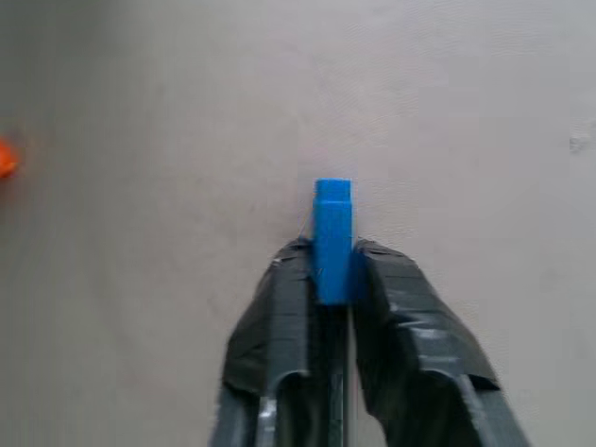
What's the distance between the blue-capped pen at [333, 238] and the surface at [285, 181]? (Unit: mm)
=> 25
i need the depth for the surface at [285, 181]
(Unit: mm)
=> 107
How far into the scene is the blue-capped pen at [333, 238], counting from the camera? (Unit: mm)
=> 92
Is the surface at [354, 303] out past 40 millimeters from the camera?
=> yes
Find the real distance, not the image one, between the surface at [304, 52] and the surface at [380, 152]. (Unit: mm)
=> 37
